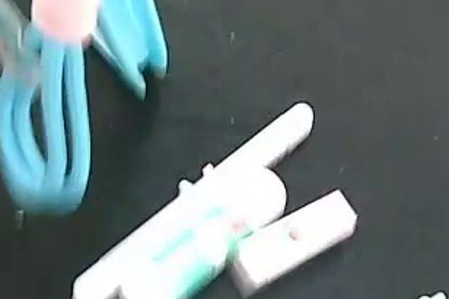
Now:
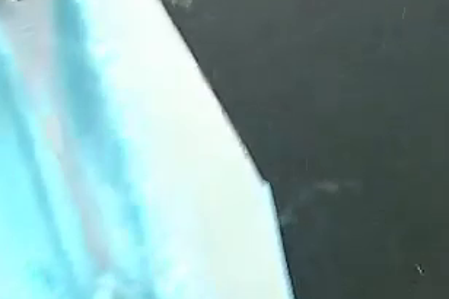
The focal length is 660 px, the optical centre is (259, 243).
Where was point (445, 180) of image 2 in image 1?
out of view
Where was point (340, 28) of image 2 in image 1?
out of view
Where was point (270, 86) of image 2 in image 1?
out of view
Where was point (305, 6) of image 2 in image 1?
out of view
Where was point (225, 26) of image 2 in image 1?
out of view
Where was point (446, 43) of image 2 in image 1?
out of view
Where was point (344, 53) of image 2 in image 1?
out of view
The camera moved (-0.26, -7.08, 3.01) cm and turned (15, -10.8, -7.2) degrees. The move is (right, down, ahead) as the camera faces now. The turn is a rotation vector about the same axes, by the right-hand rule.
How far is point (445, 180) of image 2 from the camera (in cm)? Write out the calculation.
In image 1: out of view, so can't triangulate
Depth by eye ≈ 36.8 cm
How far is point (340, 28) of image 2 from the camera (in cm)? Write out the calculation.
In image 1: out of view, so can't triangulate
Depth by eye ≈ 41.6 cm
